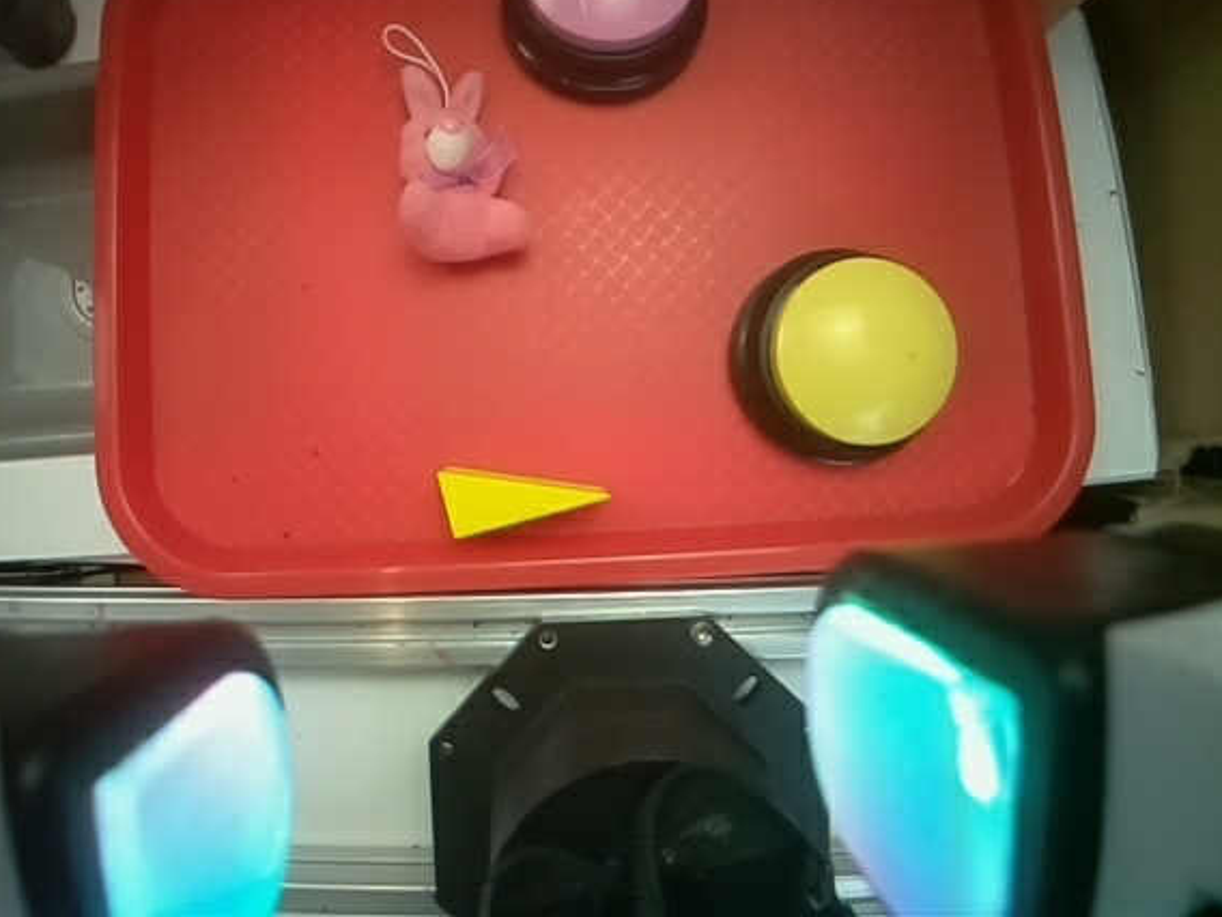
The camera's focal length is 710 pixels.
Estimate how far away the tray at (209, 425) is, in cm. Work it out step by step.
Physical size ~ 42.4 cm
Edge pixels: (95, 250), (1069, 211)
Size in the image = sqrt((1069 - 95)**2 + (250 - 211)**2) = 975 px
Depth = focal length * physical size / size in the image = 710 * 42.4 / 975 = 30.9 cm
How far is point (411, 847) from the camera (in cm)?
29.4
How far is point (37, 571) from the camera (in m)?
0.31
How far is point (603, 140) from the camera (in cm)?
30.9
